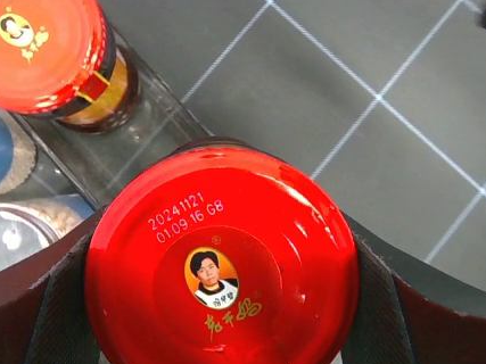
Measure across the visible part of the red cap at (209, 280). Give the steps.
Real size ≈ 6.3 cm
Edge pixels: (85, 280), (357, 280)
Apparent size = 357 − 85 = 272 px
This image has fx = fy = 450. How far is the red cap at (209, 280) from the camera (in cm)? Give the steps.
Depth = focal length × real size ÷ apparent size = 450 × 6.3 ÷ 272 = 10.4 cm
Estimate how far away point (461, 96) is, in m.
0.339
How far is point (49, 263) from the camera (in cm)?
9.6
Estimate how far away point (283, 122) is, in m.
0.329
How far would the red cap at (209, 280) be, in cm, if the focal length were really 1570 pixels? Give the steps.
Depth = focal length × real size ÷ apparent size = 1570 × 6.3 ÷ 272 = 36.4 cm
